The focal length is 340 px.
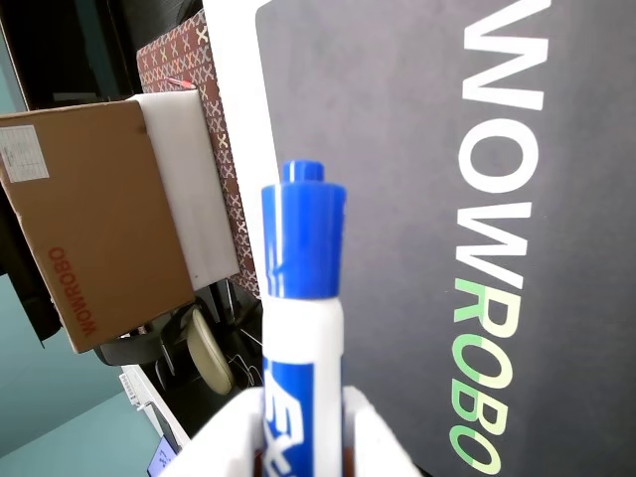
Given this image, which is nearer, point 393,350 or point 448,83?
point 448,83

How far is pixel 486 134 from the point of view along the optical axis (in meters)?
0.184

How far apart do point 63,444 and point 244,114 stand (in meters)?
3.213

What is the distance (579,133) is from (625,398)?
138 millimetres

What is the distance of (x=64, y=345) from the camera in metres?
2.557

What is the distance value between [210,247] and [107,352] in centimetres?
168.5

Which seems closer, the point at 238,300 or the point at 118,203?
the point at 118,203

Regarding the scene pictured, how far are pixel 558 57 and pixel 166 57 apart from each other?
811 mm

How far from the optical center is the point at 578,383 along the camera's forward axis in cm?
19.0

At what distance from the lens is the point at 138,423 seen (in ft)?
8.376

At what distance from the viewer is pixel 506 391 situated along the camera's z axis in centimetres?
22.7

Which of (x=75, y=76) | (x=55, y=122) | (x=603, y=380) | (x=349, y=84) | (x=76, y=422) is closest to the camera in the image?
(x=603, y=380)

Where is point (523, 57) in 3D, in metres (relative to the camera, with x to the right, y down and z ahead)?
(0.096, -0.087, 0.161)

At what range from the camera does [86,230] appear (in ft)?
2.007

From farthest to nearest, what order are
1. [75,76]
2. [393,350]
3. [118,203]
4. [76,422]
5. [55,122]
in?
[76,422]
[75,76]
[118,203]
[55,122]
[393,350]

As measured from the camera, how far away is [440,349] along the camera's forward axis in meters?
0.256

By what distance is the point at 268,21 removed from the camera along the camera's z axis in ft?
0.917

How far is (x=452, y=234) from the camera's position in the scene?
21.8 centimetres

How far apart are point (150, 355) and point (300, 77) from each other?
2172 mm

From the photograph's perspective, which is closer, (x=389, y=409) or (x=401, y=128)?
(x=401, y=128)

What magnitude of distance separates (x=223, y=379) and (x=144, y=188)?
1.540m

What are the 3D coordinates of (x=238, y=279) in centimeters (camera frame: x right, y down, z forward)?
(-20.3, 9.4, 89.1)

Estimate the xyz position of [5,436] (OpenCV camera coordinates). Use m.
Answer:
(-2.290, 1.426, 2.461)
